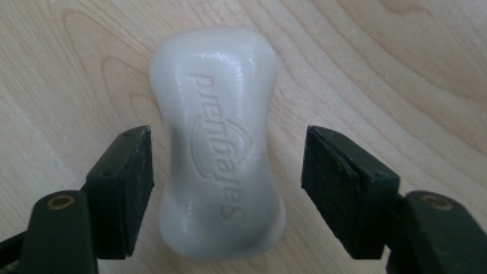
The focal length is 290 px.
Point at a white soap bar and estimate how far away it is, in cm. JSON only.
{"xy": [213, 66], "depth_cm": 10.4}
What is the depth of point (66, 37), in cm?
13.7
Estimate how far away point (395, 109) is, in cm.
13.1
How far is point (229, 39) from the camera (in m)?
0.107
